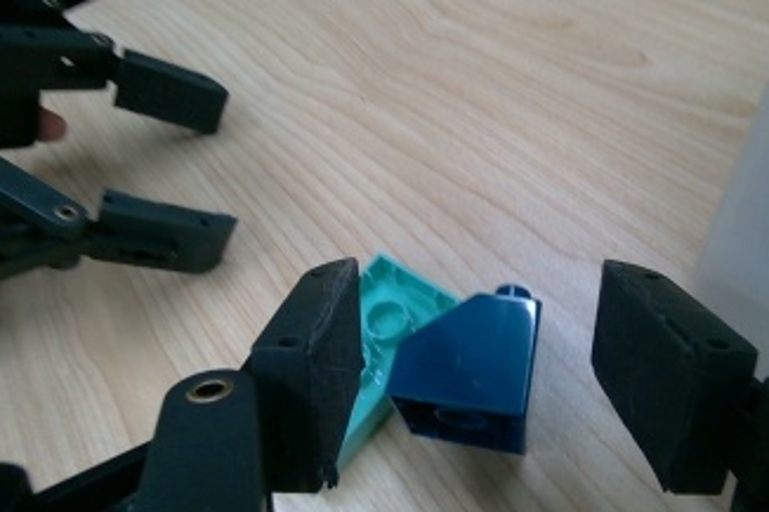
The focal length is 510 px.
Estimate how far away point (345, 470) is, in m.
0.137
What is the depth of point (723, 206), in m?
0.106
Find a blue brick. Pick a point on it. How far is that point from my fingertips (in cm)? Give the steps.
Where the fingertips would meet: at (478, 312), depth ≈ 11.2 cm
Blue brick: at (470, 373), depth ≈ 11.4 cm
Forward = object depth - fingertip depth = 11.4 - 11.2 = 0.2 cm
Right of the fingertips ≈ -0.1 cm
Down from the fingertips ≈ 1.4 cm
Distance = √(forward² + right² + down²) = √(0.2² + (-0.1)² + 1.4²) = 1.4 cm
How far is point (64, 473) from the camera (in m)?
0.149
